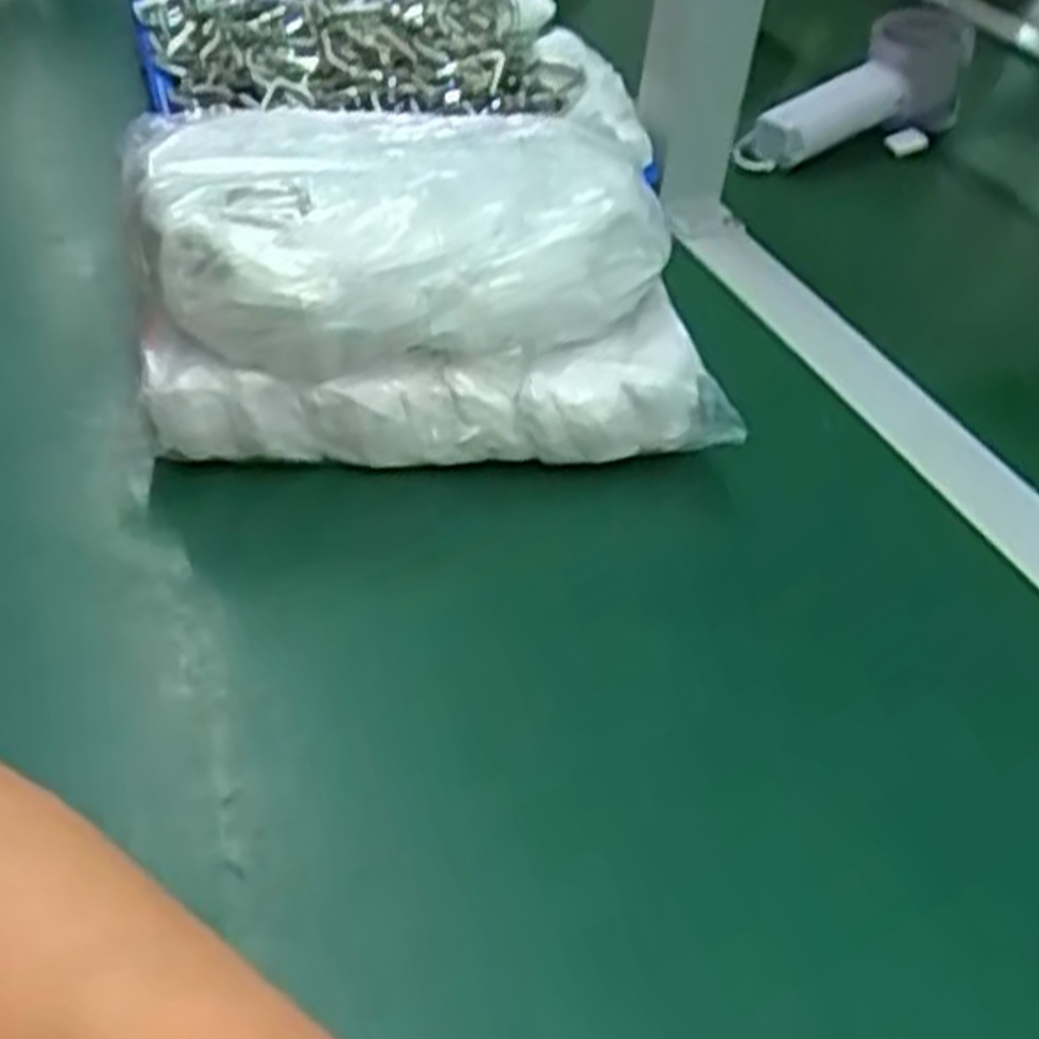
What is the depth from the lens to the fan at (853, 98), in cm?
72.7
